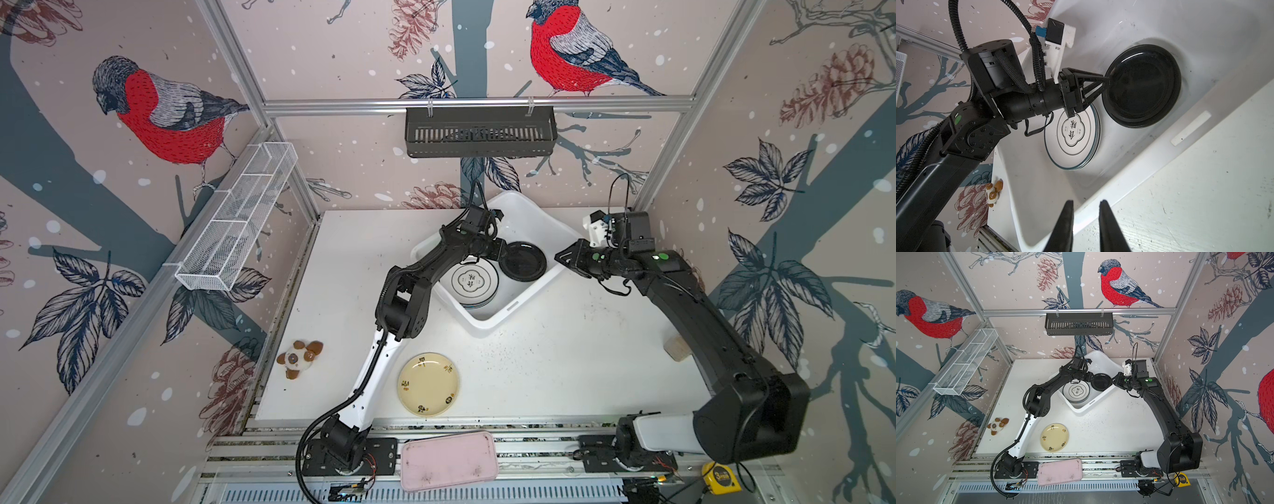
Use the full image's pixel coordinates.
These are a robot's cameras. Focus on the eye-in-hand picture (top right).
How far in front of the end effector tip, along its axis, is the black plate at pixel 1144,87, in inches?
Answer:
9.0 inches
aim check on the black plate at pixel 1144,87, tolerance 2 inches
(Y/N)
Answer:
N
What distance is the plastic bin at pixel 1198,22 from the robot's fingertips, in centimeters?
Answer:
33.8 centimeters
